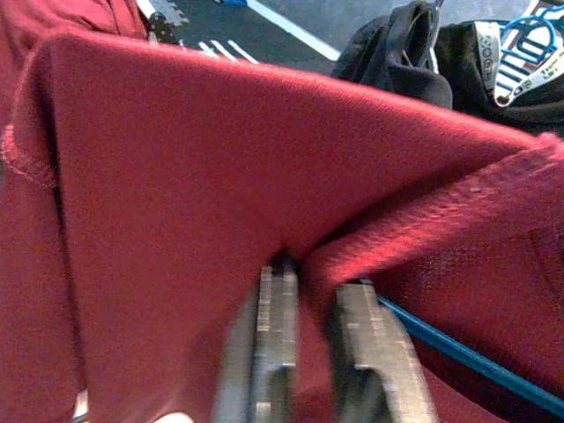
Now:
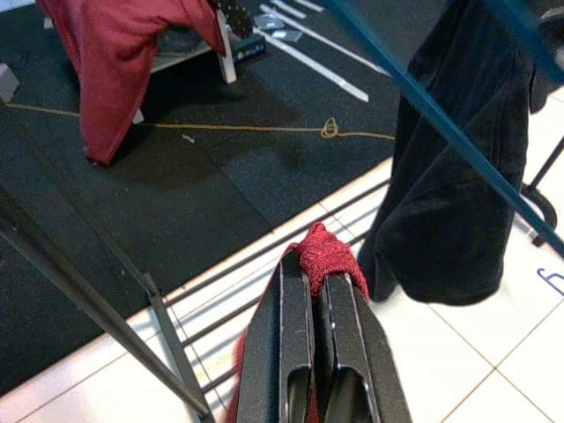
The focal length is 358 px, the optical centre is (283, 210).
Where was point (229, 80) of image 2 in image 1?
hidden
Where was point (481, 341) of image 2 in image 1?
hidden
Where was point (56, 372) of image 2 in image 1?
out of view
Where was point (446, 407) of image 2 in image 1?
out of view
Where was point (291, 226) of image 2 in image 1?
hidden
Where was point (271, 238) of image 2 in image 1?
hidden
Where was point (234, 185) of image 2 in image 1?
hidden
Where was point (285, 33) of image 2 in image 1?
hidden
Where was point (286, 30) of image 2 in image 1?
hidden
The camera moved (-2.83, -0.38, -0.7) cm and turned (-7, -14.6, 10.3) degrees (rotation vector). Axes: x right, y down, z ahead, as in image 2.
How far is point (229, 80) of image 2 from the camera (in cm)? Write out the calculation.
Same point in image 1: hidden, so can't triangulate
Depth: about 150.3 cm
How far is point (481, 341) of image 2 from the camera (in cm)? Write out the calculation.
Same point in image 1: hidden, so can't triangulate
Depth: about 89.2 cm
